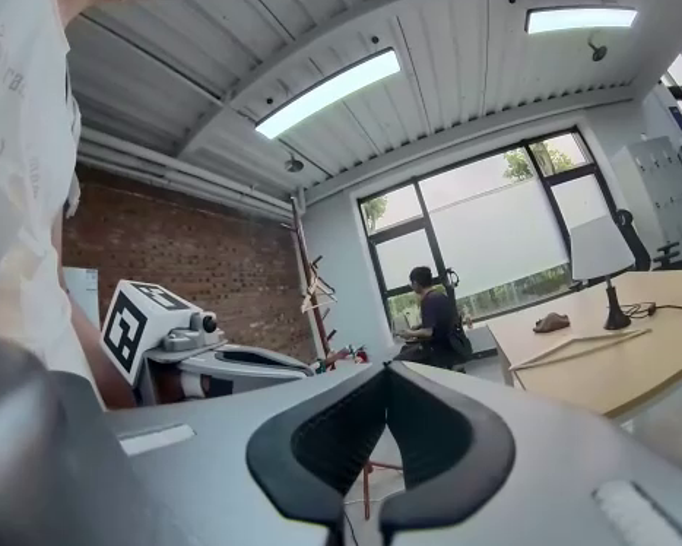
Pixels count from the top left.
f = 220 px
(1) Which one is deeper in the image, point (336, 310) or point (228, 251)? Tell me briefly.
Solution: point (336, 310)
(2) Is it point (462, 156) or point (305, 187) that's closer to the camera? Tell me briefly.
Solution: Point (462, 156), it seems.
(3) Q: distance between point (377, 184) and point (462, 156)? (in metres) Answer in a sentence.
Solution: It's about 1.27 m.
(4) Q: distance between point (545, 251) and point (336, 310)? (in metres) Tell me briefly.
Solution: Best guess: 2.97 m.
